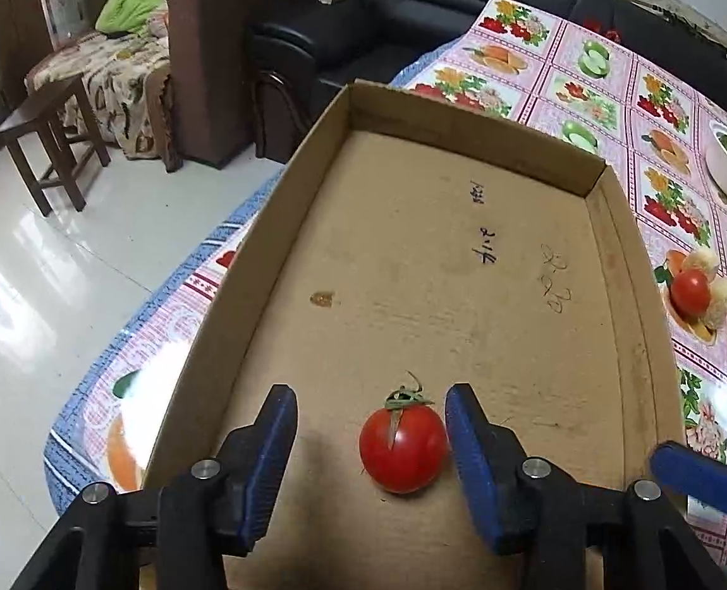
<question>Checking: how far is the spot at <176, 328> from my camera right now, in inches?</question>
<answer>It's 6.9 inches away.</answer>
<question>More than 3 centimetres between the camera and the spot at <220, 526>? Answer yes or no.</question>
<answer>Yes</answer>
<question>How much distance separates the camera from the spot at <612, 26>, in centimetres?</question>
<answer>It's roughly 93.5 centimetres from the lens.</answer>
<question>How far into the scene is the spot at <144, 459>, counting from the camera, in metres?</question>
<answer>The depth is 0.139 metres.</answer>
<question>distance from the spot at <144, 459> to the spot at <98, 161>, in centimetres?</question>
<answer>It's about 187.9 centimetres.</answer>
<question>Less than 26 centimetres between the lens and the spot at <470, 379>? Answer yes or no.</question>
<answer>Yes</answer>
